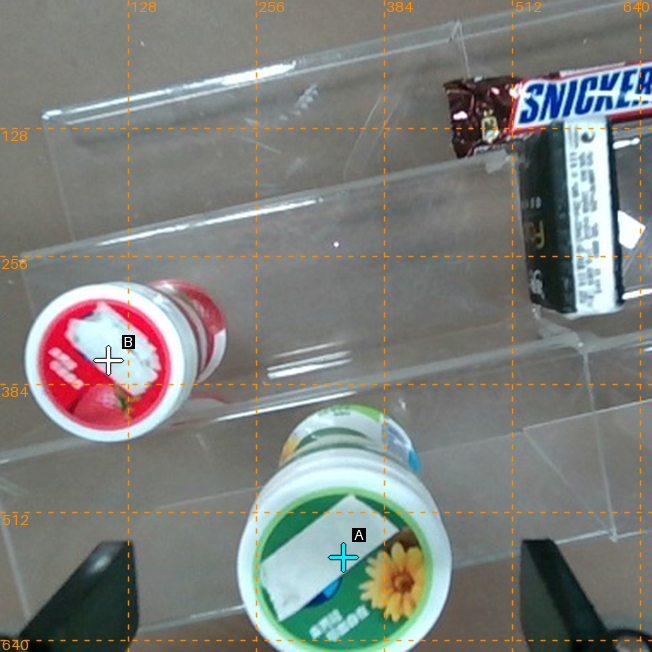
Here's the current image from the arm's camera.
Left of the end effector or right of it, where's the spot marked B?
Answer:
Left.
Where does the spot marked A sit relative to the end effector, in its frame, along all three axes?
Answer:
To get to the spot marked A: 2 mm to the right, 8 mm down and 11 mm forward.
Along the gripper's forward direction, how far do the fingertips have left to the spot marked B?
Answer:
Close to 72 mm.
